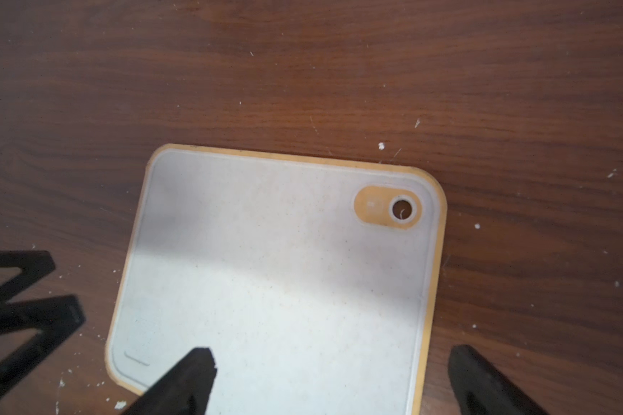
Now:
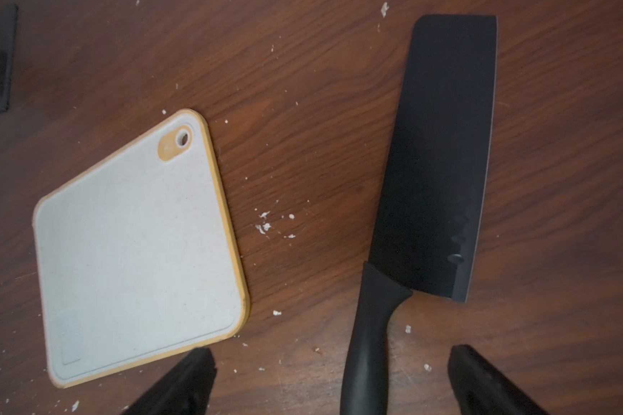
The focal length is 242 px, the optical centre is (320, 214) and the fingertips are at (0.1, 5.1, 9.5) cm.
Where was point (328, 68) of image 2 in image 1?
out of view
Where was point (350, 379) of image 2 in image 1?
out of view
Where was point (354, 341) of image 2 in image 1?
out of view
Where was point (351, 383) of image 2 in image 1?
out of view
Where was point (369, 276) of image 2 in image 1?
out of view
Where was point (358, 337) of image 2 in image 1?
out of view
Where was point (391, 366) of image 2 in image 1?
out of view
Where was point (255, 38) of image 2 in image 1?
[587, 138]
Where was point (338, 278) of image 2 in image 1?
out of view
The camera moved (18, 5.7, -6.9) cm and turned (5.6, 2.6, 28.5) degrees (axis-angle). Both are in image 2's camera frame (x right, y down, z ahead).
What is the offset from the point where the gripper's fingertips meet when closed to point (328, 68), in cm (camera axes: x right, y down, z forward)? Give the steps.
Match in image 1: out of view, so can't triangulate
Estimated depth ≈ 20.3 cm
Right of the camera ≈ 0.7 cm
Down from the camera ≈ -11.5 cm
From the fingertips = (right, down, depth) - fingertips = (0.7, -11.5, 20.3) - (0.1, 5.1, 9.5) = (0.6, -16.6, 10.8) cm
Is that point where the fingertips would close? no
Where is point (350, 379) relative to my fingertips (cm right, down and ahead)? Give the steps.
Match in image 1: out of view, so can't triangulate
Estimated depth ≈ 16.1 cm
Right of the camera ≈ 2.0 cm
Down from the camera ≈ 10.2 cm
From the fingertips = (right, down, depth) - fingertips = (2.0, 10.2, 16.1) - (0.1, 5.1, 9.5) = (1.9, 5.1, 6.6) cm
Is that point where the fingertips would close? no
